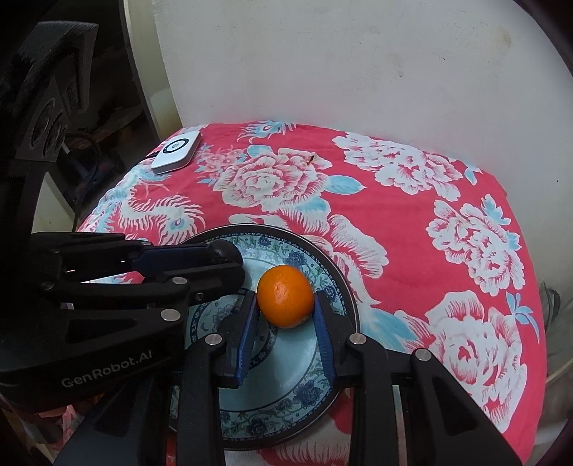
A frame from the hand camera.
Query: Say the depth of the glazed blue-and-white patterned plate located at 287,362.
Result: Roughly 4.3 inches from the viewpoint.
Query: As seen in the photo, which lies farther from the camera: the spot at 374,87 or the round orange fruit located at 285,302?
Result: The more distant is the spot at 374,87.
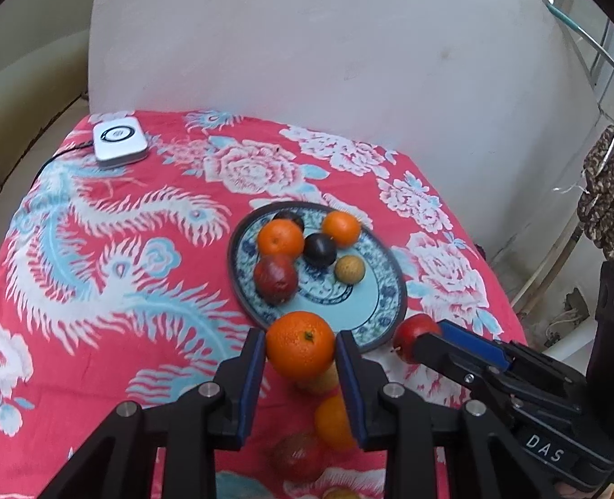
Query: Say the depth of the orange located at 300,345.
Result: Roughly 4.5 inches from the viewpoint.
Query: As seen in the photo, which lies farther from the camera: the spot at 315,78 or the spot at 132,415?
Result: The more distant is the spot at 315,78.
